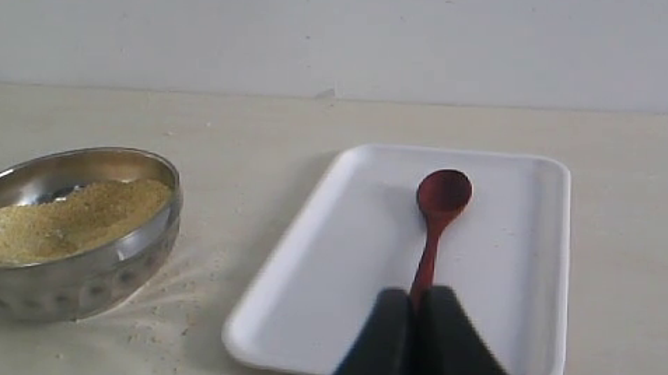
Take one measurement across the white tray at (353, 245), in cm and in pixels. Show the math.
True size: about 19.7 cm
Edges: (275, 250), (568, 281)
Apparent size = sqrt((568 - 275)^2 + (281 - 250)^2) = 295 px
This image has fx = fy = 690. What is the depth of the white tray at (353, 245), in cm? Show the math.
Depth = focal length * true size / apparent size = 690 * 19.7 / 295 = 46.1 cm
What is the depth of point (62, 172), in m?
0.484
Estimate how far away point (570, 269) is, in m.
0.464
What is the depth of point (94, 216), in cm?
47.1
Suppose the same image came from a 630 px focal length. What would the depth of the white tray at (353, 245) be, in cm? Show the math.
Depth = focal length * true size / apparent size = 630 * 19.7 / 295 = 42.1 cm
